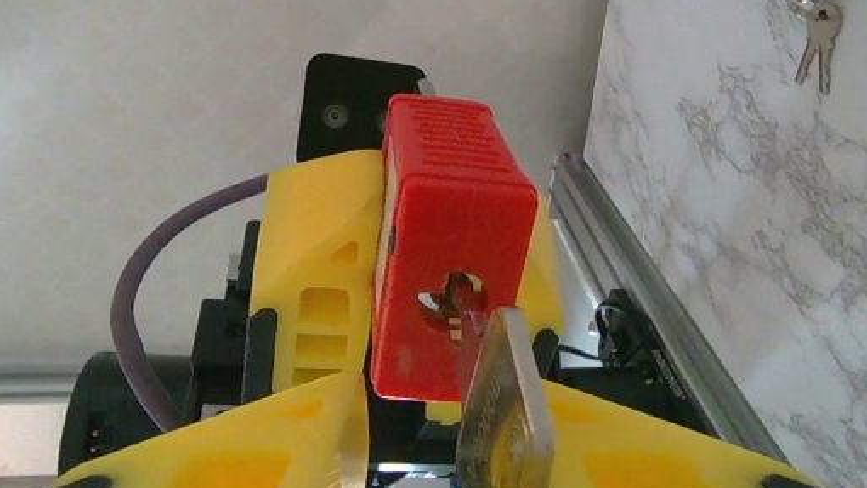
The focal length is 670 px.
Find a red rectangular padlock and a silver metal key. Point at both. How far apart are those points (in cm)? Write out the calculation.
Red rectangular padlock: pixel (454, 204), depth ≈ 9.6 cm
Silver metal key: pixel (505, 425), depth ≈ 7.2 cm
Difference across the image ≈ 2.2 cm
Depth difference = 9.6 - 7.2 = 2.4 cm
Distance = √(difference across the image² + depth difference²) = √(2.2² + 2.4²) = 3.3 cm
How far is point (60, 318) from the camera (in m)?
0.75
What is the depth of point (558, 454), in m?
0.07
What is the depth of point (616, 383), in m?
0.44
